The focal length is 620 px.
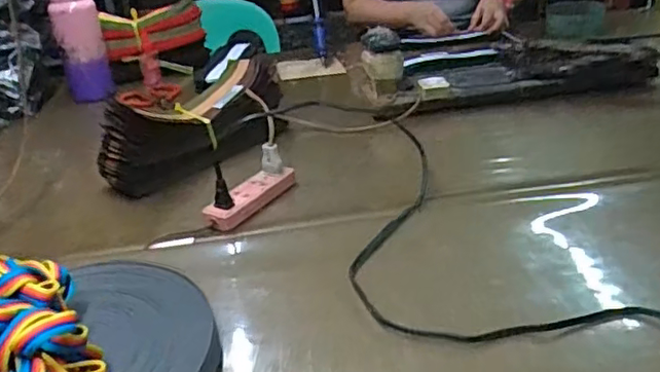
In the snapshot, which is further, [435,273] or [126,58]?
[126,58]

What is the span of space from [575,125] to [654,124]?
13.3 cm

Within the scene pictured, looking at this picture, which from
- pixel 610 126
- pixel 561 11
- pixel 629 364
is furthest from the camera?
pixel 561 11

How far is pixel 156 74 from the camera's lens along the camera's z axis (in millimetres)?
1333

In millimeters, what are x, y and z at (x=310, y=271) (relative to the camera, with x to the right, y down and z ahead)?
(-20, 92, 662)

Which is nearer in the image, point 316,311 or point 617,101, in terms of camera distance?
point 316,311

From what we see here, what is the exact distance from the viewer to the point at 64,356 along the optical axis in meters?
0.470

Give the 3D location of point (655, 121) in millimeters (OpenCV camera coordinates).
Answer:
(560, -111, 1069)

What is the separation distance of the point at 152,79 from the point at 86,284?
0.797m

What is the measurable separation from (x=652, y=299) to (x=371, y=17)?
121.1 centimetres

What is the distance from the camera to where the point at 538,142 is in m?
1.051

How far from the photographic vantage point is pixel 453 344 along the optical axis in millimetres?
558

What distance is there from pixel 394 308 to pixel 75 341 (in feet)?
0.948

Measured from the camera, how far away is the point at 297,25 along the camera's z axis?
241.2 cm

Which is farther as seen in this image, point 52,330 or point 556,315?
point 556,315

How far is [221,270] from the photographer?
67.3 centimetres

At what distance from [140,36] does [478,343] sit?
106.5cm

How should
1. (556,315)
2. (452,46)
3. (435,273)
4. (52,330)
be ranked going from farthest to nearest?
(452,46) > (435,273) > (556,315) > (52,330)

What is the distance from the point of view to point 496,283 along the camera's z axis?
65.0cm

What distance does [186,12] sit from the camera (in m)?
1.365

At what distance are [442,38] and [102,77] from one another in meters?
0.764

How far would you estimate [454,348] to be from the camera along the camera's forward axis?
553 millimetres

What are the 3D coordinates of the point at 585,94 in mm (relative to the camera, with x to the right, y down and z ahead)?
(461, -166, 1121)
